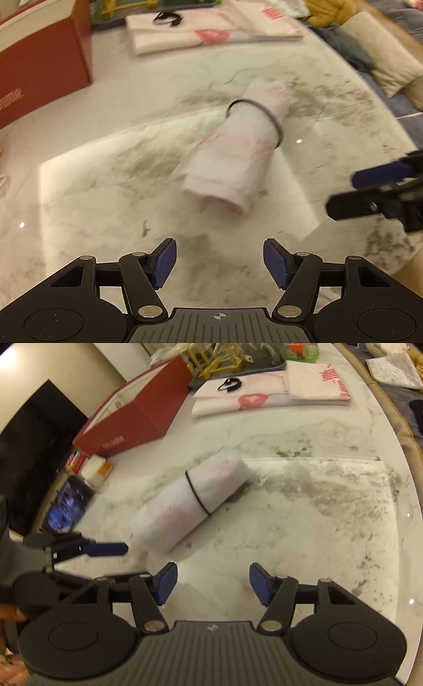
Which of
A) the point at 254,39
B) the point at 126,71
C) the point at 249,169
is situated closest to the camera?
the point at 249,169

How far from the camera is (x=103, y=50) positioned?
0.320 m

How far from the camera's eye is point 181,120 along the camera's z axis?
246 mm

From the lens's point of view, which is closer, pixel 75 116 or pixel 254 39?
pixel 75 116

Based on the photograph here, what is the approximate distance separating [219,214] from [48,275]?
0.163 metres

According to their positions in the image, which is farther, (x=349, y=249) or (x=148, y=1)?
(x=148, y=1)

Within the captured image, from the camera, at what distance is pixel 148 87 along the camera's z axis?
0.271m

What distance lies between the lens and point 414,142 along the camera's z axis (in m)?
0.709

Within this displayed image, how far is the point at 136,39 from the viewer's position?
29.4 centimetres

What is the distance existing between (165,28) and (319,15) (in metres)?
1.233

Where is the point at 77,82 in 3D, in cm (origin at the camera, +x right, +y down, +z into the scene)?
(-17.4, -11.8, 26.0)

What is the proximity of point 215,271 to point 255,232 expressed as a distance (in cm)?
4.7

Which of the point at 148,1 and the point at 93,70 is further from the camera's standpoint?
the point at 148,1

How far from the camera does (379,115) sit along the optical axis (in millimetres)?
279

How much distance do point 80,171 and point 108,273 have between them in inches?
6.36

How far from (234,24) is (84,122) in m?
0.295

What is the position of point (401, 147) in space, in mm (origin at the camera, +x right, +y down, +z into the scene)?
(260, -38, 251)

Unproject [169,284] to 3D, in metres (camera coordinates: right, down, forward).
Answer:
(-0.033, 0.085, 0.165)

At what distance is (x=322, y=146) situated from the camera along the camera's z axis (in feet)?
0.784

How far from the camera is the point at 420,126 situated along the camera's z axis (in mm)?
767

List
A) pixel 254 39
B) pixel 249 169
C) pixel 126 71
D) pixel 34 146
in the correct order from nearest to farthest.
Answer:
pixel 249 169, pixel 34 146, pixel 126 71, pixel 254 39

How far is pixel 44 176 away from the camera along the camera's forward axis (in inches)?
8.09

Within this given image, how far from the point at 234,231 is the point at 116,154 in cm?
13.3
